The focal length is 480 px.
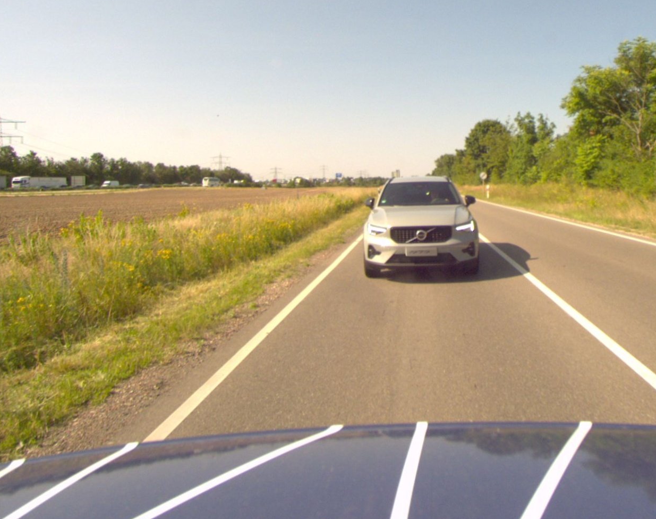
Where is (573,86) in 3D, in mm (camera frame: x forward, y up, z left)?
(23436, 9328, -13470)

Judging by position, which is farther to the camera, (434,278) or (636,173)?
(636,173)

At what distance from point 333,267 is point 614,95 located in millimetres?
22937

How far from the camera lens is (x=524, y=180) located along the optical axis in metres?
36.7

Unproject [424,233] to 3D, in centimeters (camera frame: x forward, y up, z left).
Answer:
(700, 37, -146)

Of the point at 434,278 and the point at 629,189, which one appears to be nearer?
the point at 434,278

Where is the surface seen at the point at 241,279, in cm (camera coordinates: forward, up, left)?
(977, -32, 150)

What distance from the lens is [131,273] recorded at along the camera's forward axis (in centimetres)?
818

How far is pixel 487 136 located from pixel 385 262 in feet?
157

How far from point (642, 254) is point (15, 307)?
10.4 metres

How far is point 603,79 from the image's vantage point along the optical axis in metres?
21.8

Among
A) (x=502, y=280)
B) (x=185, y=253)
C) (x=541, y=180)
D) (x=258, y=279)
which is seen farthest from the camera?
(x=541, y=180)

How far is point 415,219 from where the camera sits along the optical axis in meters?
7.79

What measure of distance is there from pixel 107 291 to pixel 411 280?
4388 mm

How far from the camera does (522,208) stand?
25094mm

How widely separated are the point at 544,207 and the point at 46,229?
71.2 feet

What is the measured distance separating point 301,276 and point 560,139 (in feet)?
90.1

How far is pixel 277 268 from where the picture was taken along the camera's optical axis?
33.2ft

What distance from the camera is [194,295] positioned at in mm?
8529

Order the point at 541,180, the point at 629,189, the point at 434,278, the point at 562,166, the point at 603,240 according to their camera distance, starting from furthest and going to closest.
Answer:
1. the point at 541,180
2. the point at 562,166
3. the point at 629,189
4. the point at 603,240
5. the point at 434,278

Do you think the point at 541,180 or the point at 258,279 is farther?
the point at 541,180

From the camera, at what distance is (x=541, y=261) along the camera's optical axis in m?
9.12

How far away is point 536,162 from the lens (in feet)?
118
